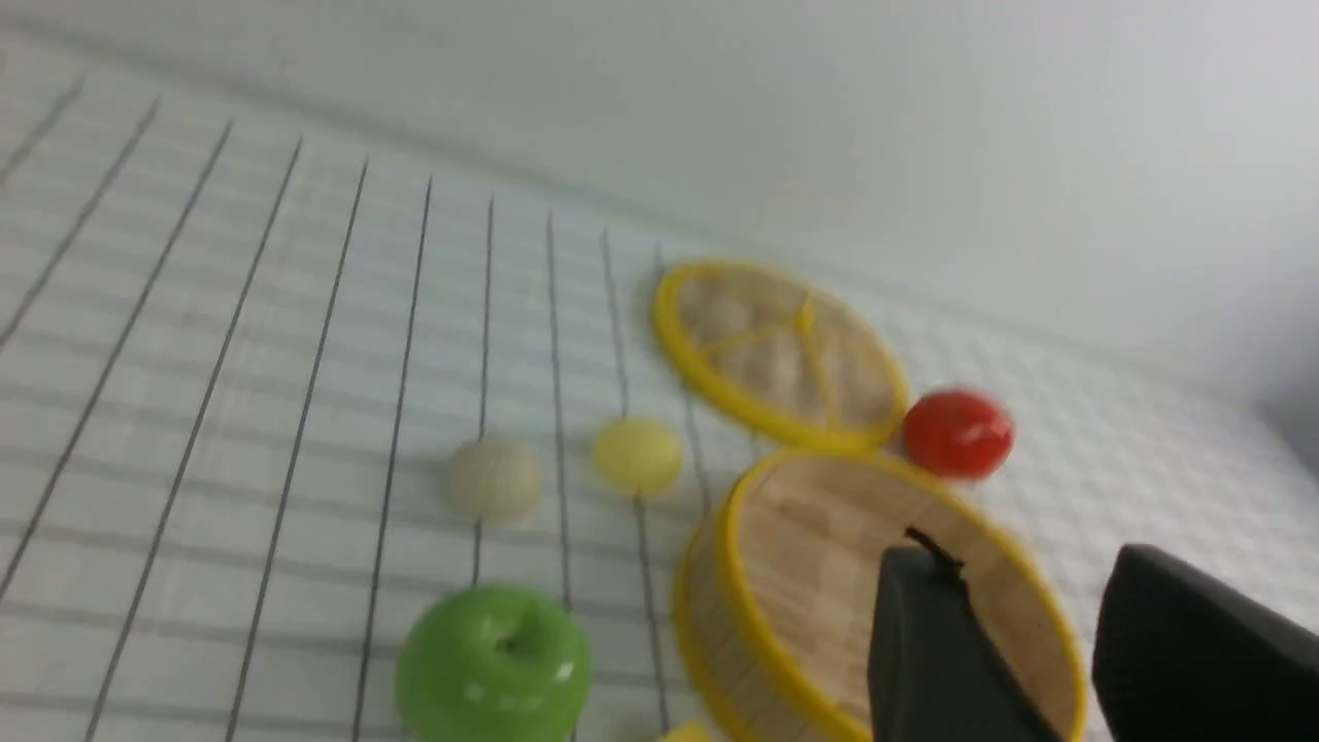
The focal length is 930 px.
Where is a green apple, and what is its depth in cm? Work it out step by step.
Position in the image: (492, 678)
Edges: (398, 663), (589, 663)
Span in the image = 589 − 398 = 191 px
Physical span ≈ 7.8 cm
Depth = focal length × physical span ÷ span in the image = 930 × 7.8 ÷ 191 = 38.0 cm
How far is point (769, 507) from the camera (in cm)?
55.8
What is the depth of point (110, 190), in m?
0.575
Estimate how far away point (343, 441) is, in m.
0.506
